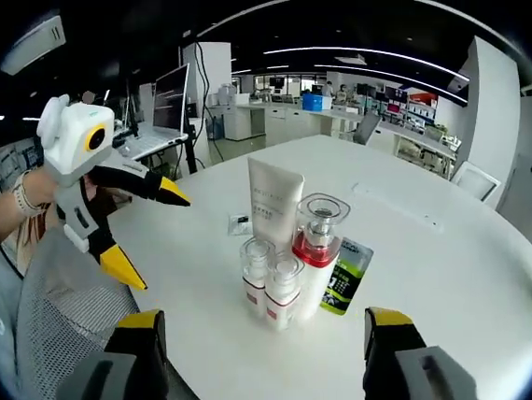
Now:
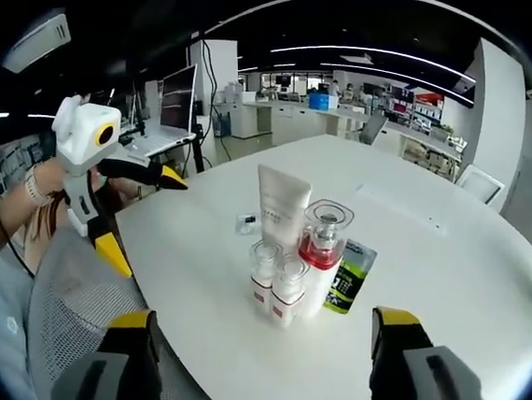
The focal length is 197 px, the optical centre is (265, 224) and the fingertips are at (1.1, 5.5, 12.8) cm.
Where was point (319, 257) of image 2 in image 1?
[314, 254]
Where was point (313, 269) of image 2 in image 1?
[307, 267]
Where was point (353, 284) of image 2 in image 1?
[350, 283]
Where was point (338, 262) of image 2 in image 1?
[334, 259]
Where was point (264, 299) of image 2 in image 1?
[257, 301]
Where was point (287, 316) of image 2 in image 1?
[281, 318]
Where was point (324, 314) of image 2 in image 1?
[321, 315]
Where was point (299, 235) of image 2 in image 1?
[292, 232]
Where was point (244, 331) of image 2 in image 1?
[237, 335]
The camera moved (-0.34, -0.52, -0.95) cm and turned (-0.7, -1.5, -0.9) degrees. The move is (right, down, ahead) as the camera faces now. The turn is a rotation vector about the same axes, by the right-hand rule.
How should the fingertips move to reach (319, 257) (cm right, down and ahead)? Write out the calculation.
In image 1: (314, 254)
Lens distortion: small
Without the rotation = (314, 254) rotated by (0.7, 1.5, 0.9) degrees = (319, 253)
Shift in y = 253 - 257 = -4 px, too small to triangulate
Estimated depth ≈ 16.8 cm
Right of the camera ≈ 4.8 cm
Down from the camera ≈ 2.9 cm
From the fingertips = (right, down, depth) - fingertips = (4.8, 2.9, 16.8) - (1.1, 5.5, 12.8) = (3.7, -2.6, 4.0) cm
Between the fingers? no
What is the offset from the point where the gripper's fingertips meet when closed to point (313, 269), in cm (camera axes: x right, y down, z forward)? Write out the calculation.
In image 1: (307, 267)
Lens distortion: small
Without the rotation = (307, 267) rotated by (0.7, 1.5, 0.9) degrees = (312, 265)
Shift in y = 265 - 269 = -4 px, too small to triangulate
Estimated depth ≈ 17.3 cm
Right of the camera ≈ 4.3 cm
Down from the camera ≈ 4.1 cm
From the fingertips = (right, down, depth) - fingertips = (4.3, 4.1, 17.3) - (1.1, 5.5, 12.8) = (3.2, -1.4, 4.5) cm
Between the fingers? no
